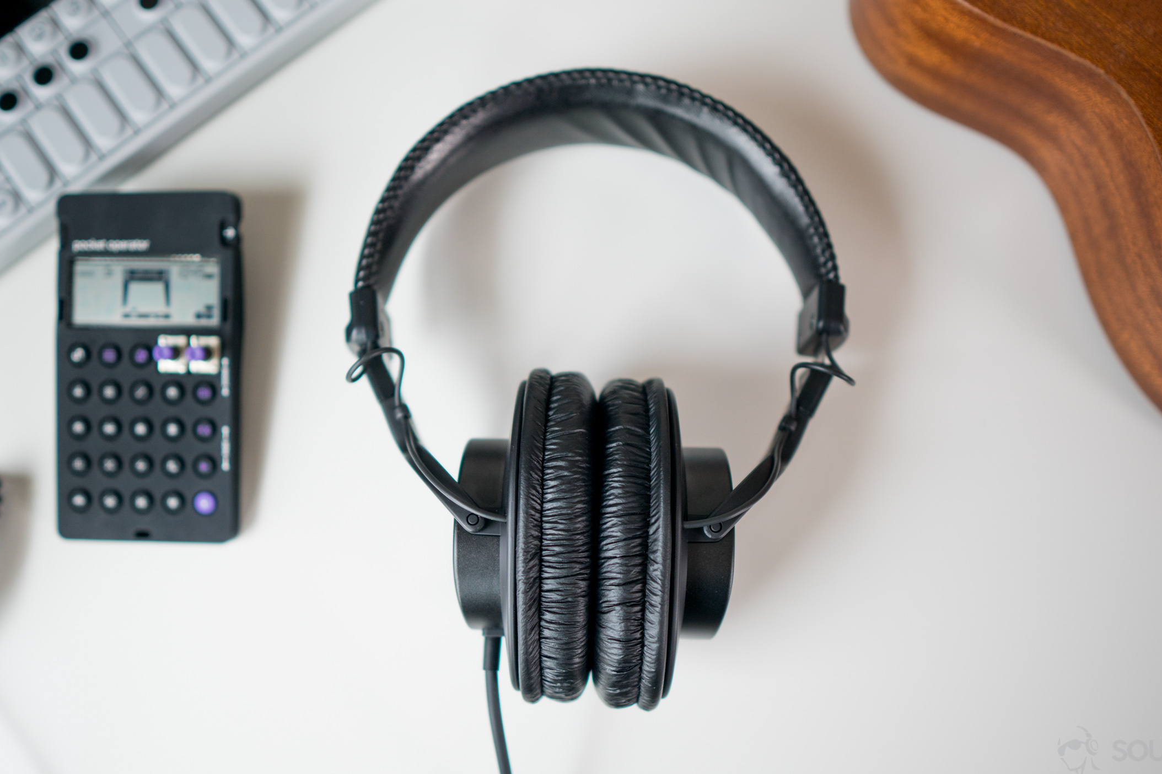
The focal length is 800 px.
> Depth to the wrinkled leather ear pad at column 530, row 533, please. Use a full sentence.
Looking through the camera, the wrinkled leather ear pad at column 530, row 533 is about 208 mm away.
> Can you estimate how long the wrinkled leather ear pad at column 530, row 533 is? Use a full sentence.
In the real world, the longest dimension of the wrinkled leather ear pad at column 530, row 533 is about 87 mm.
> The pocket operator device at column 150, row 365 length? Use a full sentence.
Measured end to end, the pocket operator device at column 150, row 365 is approximately 122 mm.
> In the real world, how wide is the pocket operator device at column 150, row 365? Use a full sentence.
A grasp on the pocket operator device at column 150, row 365 requires a jaw opening of about 64 mm.
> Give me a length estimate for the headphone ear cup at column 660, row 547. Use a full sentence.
A ruler laid along the headphone ear cup at column 660, row 547 would read about 86 mm.
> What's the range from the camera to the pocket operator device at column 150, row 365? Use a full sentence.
The camera is separated from the pocket operator device at column 150, row 365 by 285 mm.
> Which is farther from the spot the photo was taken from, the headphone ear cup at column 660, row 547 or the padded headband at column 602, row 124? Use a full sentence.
Looking at the headphone ear cup at column 660, row 547 and the padded headband at column 602, row 124, the one further back is the padded headband.
